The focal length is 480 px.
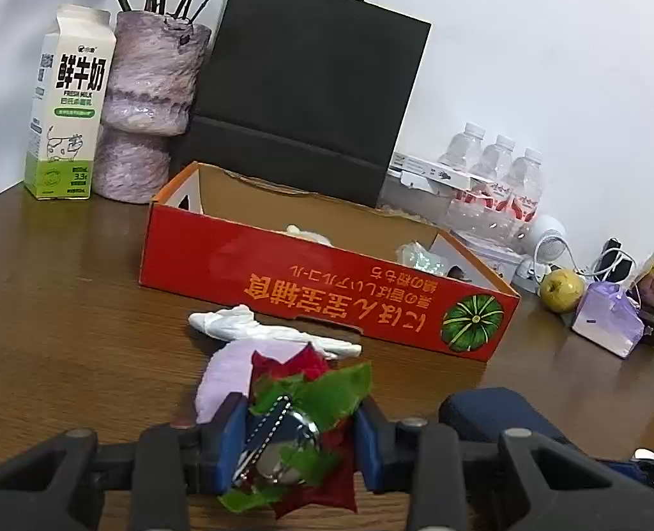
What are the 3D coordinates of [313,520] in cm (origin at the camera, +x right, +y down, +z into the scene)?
(-0.5, 11.8, 19.8)

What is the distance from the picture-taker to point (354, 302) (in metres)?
0.388

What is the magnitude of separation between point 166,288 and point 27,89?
0.474 meters

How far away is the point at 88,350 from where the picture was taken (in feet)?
0.868

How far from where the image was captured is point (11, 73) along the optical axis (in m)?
0.560

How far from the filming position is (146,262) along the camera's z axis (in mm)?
357

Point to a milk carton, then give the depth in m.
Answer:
[67, 103], 0.460 m

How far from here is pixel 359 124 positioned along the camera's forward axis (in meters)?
0.580

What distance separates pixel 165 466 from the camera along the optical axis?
79mm

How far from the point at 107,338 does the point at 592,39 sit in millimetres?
888

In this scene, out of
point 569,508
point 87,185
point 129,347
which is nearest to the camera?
point 569,508

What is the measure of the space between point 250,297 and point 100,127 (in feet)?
1.151

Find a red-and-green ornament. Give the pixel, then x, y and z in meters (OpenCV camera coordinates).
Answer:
(303,423), at (-0.007, 0.045, 0.132)

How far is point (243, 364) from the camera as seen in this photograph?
0.218 m

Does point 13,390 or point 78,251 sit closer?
point 13,390

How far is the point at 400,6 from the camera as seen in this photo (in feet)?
2.101

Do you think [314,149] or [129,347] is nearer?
[129,347]

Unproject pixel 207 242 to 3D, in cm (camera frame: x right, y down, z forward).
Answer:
(-9.1, -1.8, 35.6)

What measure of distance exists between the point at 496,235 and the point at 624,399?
36.2 cm
